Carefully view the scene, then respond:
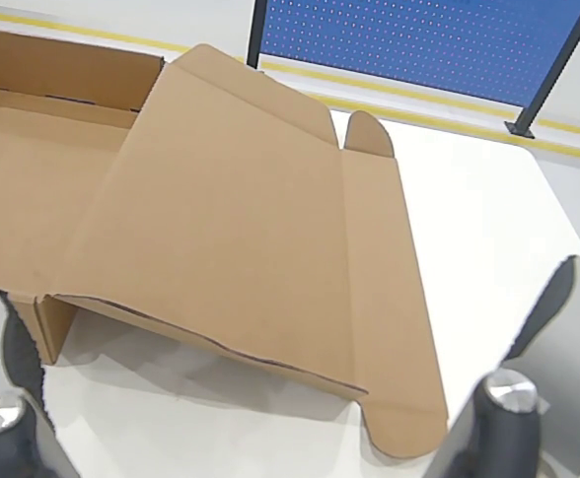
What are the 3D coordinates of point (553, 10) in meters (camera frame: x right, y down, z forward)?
(1.201, -1.037, 2.213)

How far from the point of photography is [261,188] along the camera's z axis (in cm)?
39.9

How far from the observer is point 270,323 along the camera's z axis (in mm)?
292

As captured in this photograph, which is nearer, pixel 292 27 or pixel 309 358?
pixel 309 358

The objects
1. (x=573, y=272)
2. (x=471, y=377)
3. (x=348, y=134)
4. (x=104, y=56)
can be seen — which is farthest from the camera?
(x=348, y=134)

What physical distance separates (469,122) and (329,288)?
7.853ft

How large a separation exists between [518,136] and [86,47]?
97.85 inches

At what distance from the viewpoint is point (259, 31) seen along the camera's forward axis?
2338 millimetres

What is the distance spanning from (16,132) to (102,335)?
260 mm

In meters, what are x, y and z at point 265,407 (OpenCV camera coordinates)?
(-0.015, 0.109, 0.298)

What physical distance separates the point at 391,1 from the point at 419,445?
2.336 meters

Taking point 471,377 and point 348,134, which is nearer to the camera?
point 471,377

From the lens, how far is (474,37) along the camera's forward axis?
7.622ft

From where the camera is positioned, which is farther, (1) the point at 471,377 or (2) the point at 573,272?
(1) the point at 471,377

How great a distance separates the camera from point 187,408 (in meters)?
0.286

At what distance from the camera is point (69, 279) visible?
25.7 cm

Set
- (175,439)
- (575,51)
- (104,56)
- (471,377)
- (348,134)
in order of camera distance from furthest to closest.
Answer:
(575,51) → (348,134) → (104,56) → (471,377) → (175,439)

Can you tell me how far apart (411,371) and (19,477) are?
30.3 cm

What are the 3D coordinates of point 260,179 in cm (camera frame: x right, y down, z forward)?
(-2.4, -5.0, 40.7)

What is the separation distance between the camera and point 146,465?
0.842 ft

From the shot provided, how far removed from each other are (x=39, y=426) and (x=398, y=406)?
0.271 meters

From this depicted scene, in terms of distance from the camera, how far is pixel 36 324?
25.9 cm

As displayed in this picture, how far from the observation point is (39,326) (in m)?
0.261
